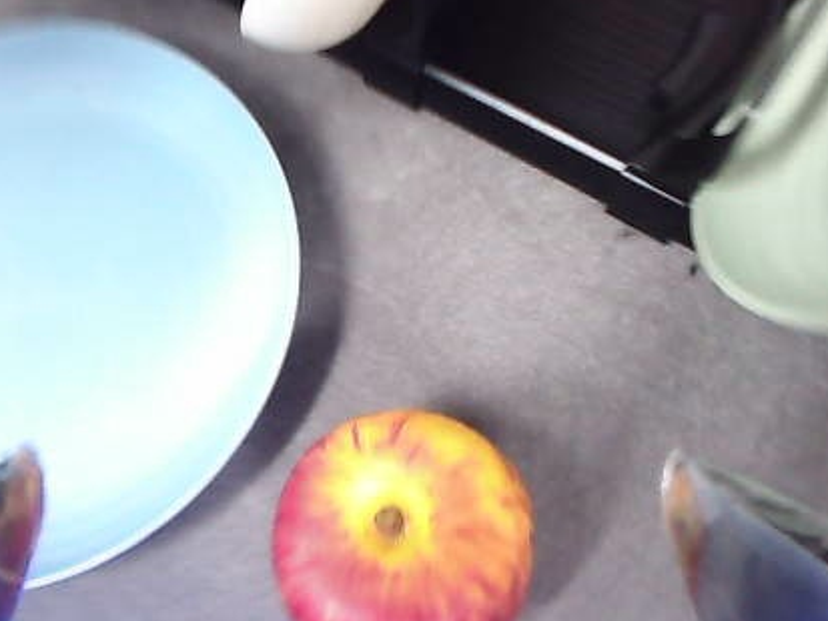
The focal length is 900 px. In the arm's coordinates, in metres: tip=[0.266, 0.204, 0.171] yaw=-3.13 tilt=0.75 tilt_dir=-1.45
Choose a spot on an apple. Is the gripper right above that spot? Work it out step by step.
Apple: at (399, 543)
Spot straight below the gripper: (395, 548)
Error right in the picture ≈ 0.001 m
Error up in the picture ≈ 0.002 m
Picture right, in the arm's axes = (cos(yaw), sin(yaw)) = (cos(-3.13), sin(-3.13)) = (-1.000, -0.012)
Picture up, in the arm's axes = (-sin(yaw), cos(yaw)) = (0.012, -1.000)
Move = error right · picture right + error up · picture up = 0.001 · (-1.000, -0.012) + 0.002 · (0.012, -1.000) = (-0.001, -0.002) m
Target = tip + move = (0.266, 0.204) + (-0.001, -0.002) = (0.265, 0.202) m
Length of the move = √((-0.001)² + (-0.002)²) = 0.002 m
Lined up (within 0.02 m)? 0.002 < 0.02, so yes
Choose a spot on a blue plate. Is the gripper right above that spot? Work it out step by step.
Blue plate: at (3, 295)
Spot straight below the gripper: (395, 548)
Error right in the picture ≈ -0.142 m
Error up in the picture ≈ 0.094 m
Picture right, in the arm's axes = (cos(yaw), sin(yaw)) = (cos(-3.13), sin(-3.13)) = (-1.000, -0.012)
Picture up, in the arm's axes = (-sin(yaw), cos(yaw)) = (0.012, -1.000)
Move = error right · picture right + error up · picture up = -0.142 · (-1.000, -0.012) + 0.094 · (0.012, -1.000) = (0.143, -0.092) m
Target = tip + move = (0.266, 0.204) + (0.143, -0.092) = (0.409, 0.112) m
Length of the move = √(0.143² + (-0.092)²) = 0.170 m
Lined up (within 0.02 m)? 0.170 ≥ 0.02, so no
